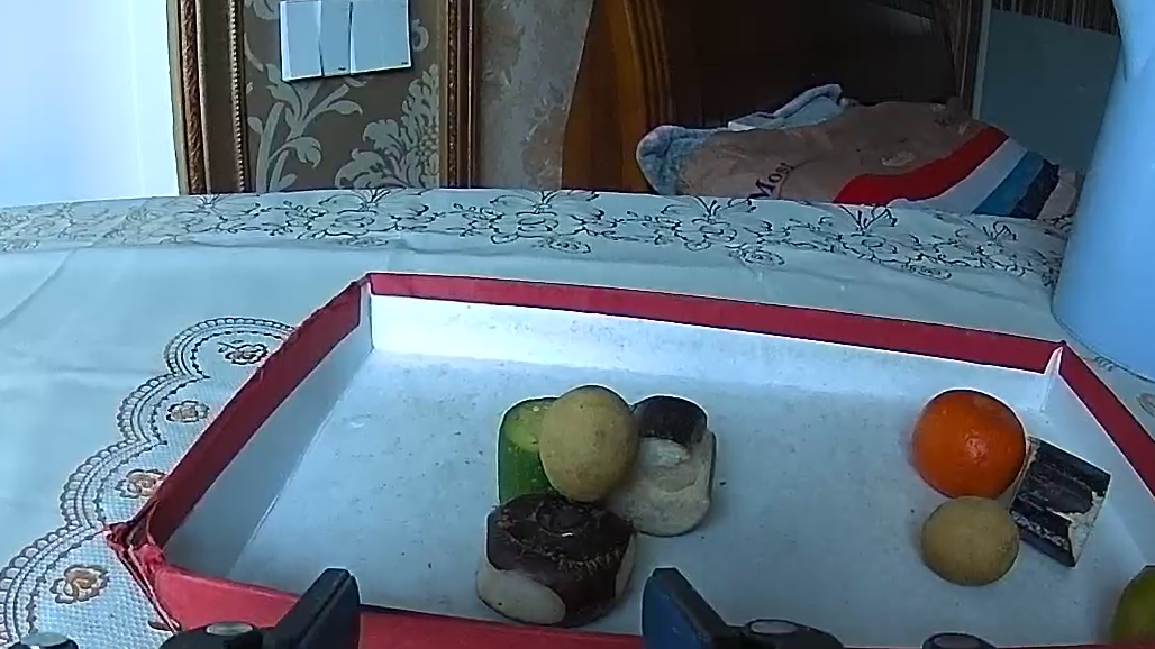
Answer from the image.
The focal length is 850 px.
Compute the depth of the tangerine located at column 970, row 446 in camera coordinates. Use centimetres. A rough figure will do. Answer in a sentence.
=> From the lens, the tangerine located at column 970, row 446 is about 26 cm away.
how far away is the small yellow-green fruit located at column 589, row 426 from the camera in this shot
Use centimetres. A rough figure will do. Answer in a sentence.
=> In this image, the depth of the small yellow-green fruit located at column 589, row 426 is roughly 23 cm.
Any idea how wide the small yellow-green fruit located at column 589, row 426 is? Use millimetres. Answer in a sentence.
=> The small yellow-green fruit located at column 589, row 426 is roughly 27 mm across.
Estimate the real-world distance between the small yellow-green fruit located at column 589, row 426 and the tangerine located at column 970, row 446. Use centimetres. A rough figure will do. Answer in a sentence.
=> Measured point to point, the small yellow-green fruit located at column 589, row 426 and the tangerine located at column 970, row 446 are 14 cm apart.
